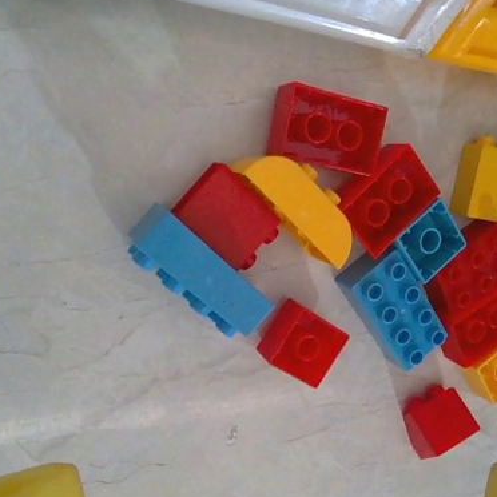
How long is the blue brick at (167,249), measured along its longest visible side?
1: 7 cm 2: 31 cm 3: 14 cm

1

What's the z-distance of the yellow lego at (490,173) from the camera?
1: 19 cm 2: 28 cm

2

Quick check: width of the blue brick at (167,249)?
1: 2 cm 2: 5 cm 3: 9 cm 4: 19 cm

1

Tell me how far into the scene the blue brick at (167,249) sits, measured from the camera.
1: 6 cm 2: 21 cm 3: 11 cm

2

